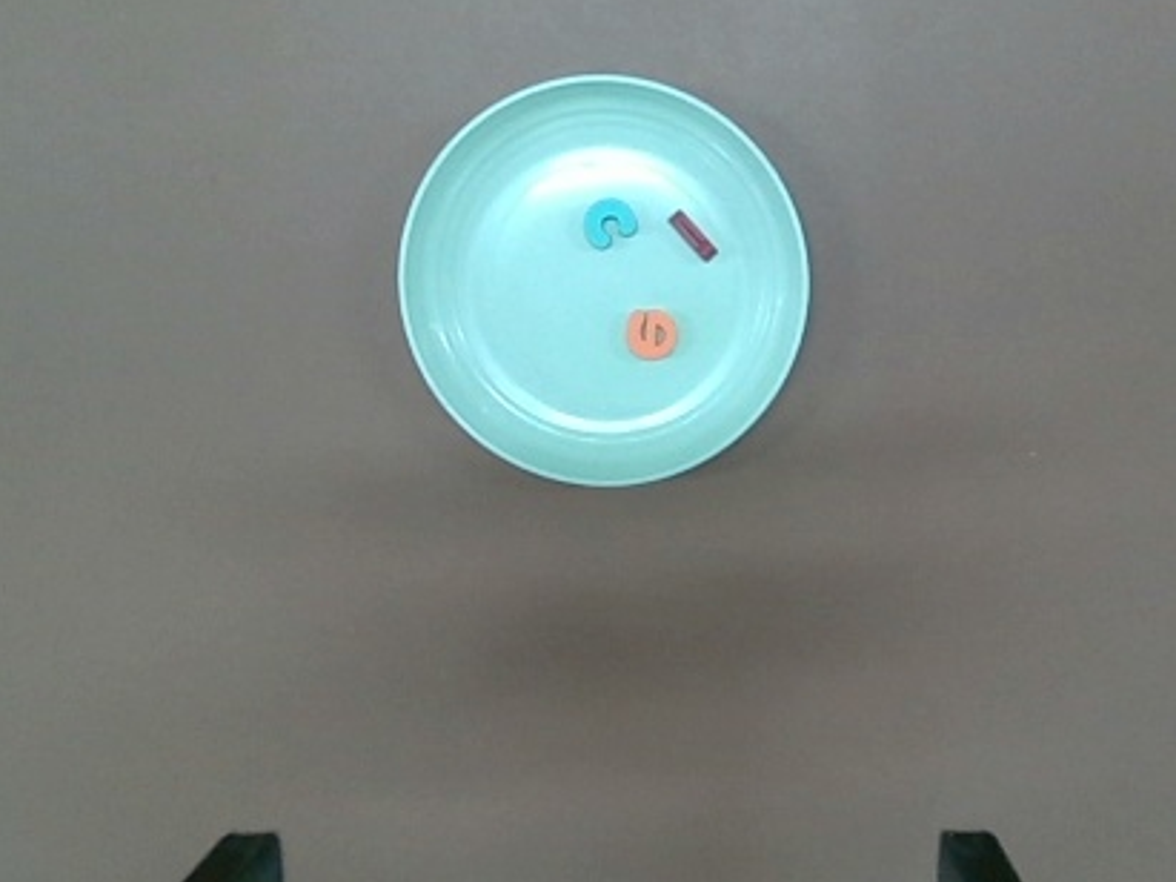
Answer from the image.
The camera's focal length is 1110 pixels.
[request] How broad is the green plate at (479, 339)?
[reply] 0.199m or so.
